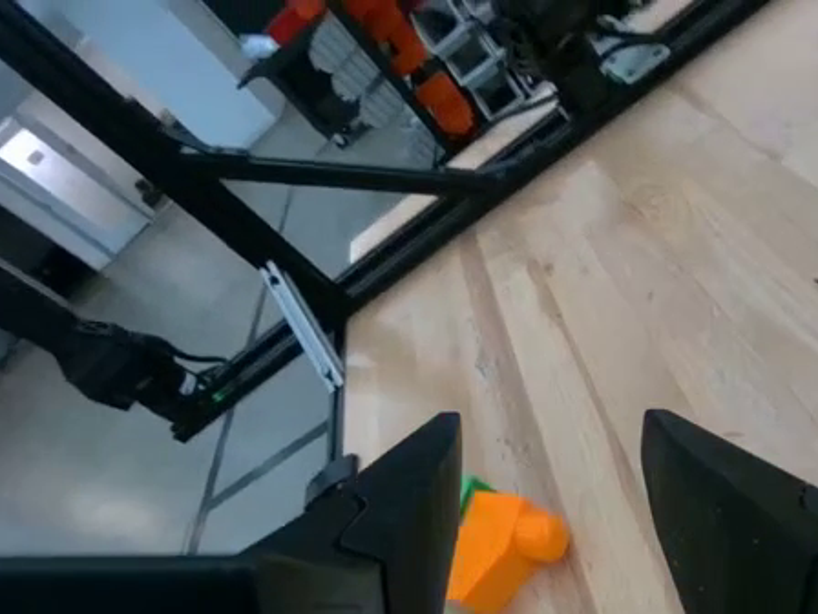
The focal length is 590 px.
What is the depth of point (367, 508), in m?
0.07
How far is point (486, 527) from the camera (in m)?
0.33
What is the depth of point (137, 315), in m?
4.64
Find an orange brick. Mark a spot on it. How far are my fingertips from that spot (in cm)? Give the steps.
Where the fingertips would meet: pixel (548, 433), depth ≈ 10.9 cm
Orange brick: pixel (499, 550), depth ≈ 31.7 cm
Forward = object depth - fingertip depth = 31.7 - 10.9 = 20.8 cm
Right of the fingertips ≈ -0.6 cm
Down from the fingertips ≈ 9.9 cm
Total distance = √(forward² + right² + down²) = √(20.8² + (-0.6)² + 9.9²) = 23.0 cm
